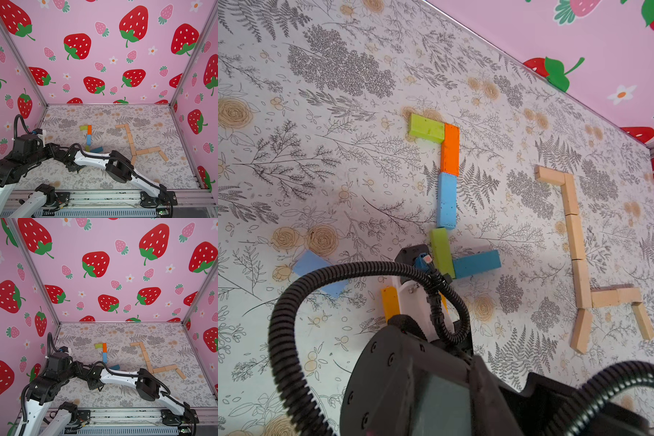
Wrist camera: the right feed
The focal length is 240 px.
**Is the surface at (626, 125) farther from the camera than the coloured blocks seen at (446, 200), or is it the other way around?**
It would be the surface at (626, 125).

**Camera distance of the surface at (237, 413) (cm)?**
Its depth is about 24.6 cm.

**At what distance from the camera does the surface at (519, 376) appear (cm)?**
About 37.8 cm from the camera.

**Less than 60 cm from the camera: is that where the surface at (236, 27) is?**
yes

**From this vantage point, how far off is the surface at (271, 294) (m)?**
I'd estimate 0.281 m.

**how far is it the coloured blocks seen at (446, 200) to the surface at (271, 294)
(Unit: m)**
I'd say 0.254 m.

